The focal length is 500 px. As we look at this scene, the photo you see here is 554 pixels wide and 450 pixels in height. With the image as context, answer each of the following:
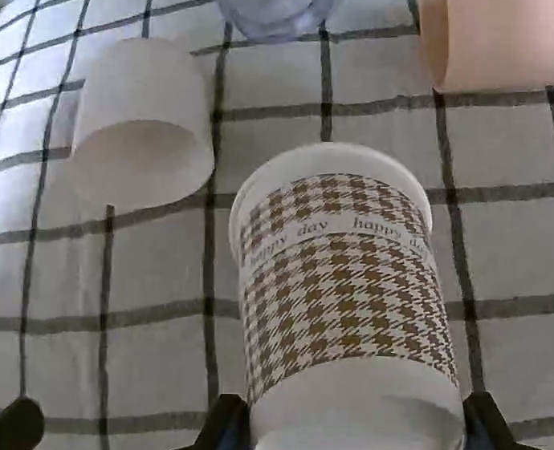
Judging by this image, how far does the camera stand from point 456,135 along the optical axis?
226 millimetres

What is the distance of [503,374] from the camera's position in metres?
0.18

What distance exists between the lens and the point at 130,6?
1.086 feet

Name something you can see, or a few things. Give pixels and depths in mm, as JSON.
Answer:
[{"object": "white cup", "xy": [142, 128], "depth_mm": 206}, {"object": "pink cup", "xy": [539, 20], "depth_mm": 175}]

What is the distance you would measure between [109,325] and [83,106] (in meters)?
0.11

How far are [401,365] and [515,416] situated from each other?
11.5 centimetres

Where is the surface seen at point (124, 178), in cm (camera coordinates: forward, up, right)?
(23.6, 2.4, -7.6)

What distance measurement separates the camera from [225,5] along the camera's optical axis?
0.820ft

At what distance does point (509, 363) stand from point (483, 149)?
0.10 m

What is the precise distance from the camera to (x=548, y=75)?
0.642ft

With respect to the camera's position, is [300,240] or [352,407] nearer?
[352,407]

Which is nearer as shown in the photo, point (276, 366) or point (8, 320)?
point (276, 366)

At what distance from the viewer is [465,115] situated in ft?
0.75

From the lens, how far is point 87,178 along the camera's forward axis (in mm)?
224

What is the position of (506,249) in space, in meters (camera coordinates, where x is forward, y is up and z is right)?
(0.200, -0.010, 0.100)

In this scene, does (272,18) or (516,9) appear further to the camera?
(272,18)

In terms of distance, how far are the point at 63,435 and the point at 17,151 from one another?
190 mm

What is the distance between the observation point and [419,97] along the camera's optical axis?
0.783 ft
